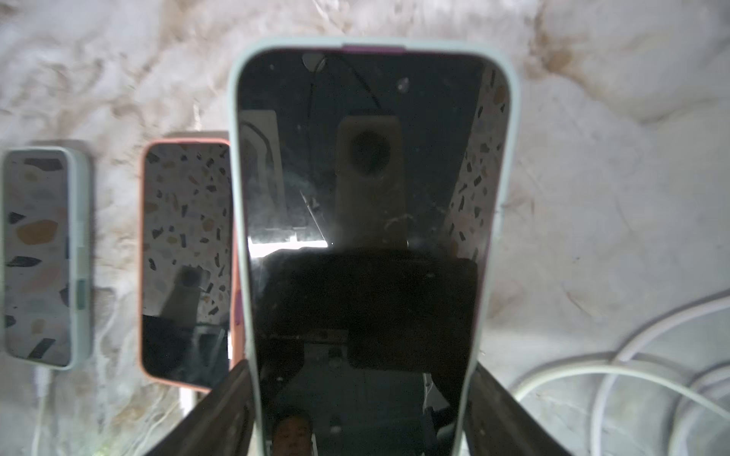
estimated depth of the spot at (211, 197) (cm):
16.2
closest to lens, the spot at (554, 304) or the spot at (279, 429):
spot at (279, 429)
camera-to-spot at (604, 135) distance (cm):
12.9
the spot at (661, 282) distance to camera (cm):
12.5
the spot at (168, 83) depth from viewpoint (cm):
17.6
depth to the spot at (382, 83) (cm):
6.4
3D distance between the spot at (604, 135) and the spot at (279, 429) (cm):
18.8
